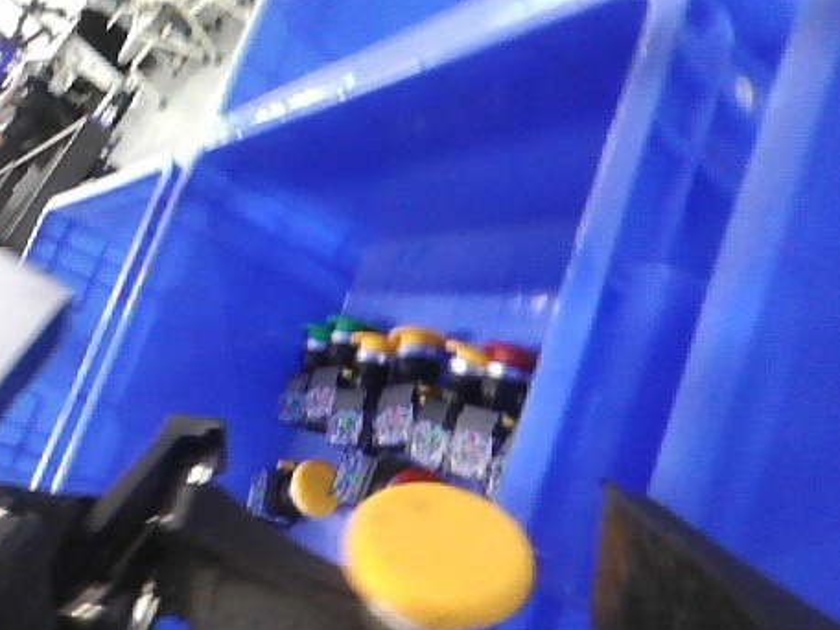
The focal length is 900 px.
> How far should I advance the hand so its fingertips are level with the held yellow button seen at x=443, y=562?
Estimated 1.2 in.
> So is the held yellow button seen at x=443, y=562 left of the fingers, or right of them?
Hmm, right.
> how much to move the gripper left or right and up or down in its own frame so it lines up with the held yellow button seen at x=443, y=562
Go 0.9 in to the right and 0.8 in down.
